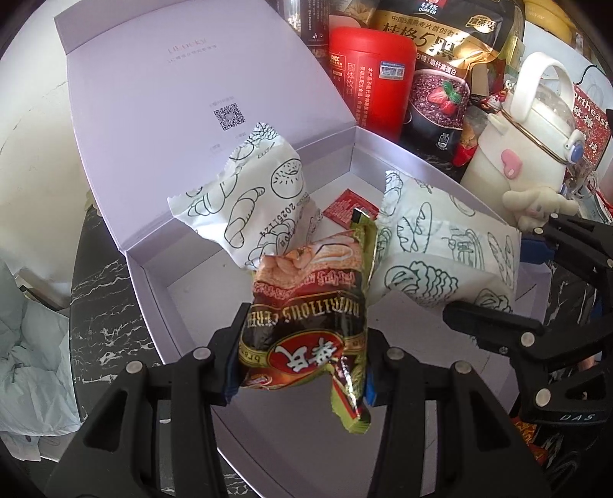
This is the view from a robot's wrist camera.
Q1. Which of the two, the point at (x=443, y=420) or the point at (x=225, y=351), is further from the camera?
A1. the point at (x=225, y=351)

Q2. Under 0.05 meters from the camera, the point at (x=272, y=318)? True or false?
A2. false

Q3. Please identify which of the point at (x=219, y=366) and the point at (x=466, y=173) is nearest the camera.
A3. the point at (x=219, y=366)

